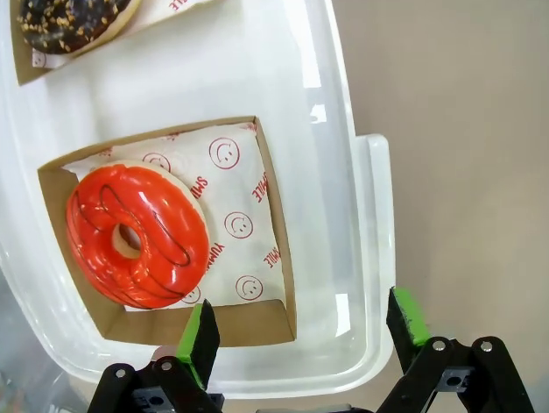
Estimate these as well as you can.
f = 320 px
spatial distance the white tray at pixel (340, 216) to the spot at pixel (507, 206)	128 mm
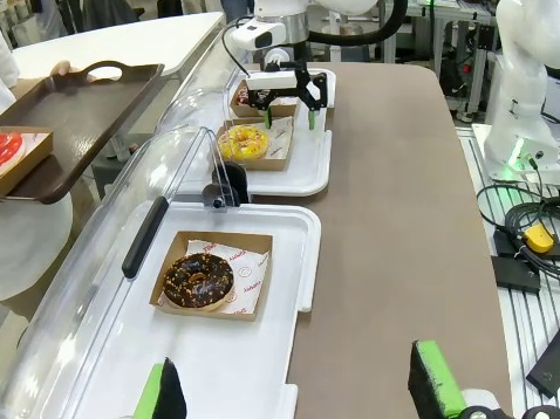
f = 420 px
spatial distance the spot at pixel (480, 164) to the spot at pixel (367, 228)	512 mm
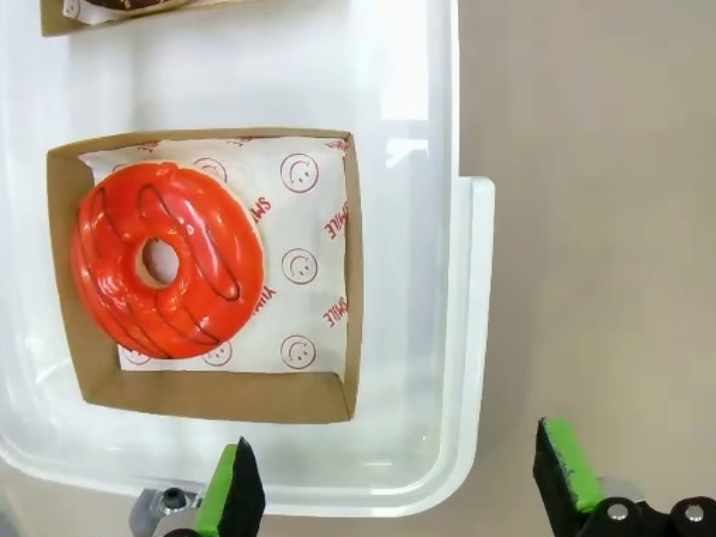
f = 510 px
spatial distance the red-glazed donut at pixel (167, 260) to the spot at pixel (639, 478)	317 mm
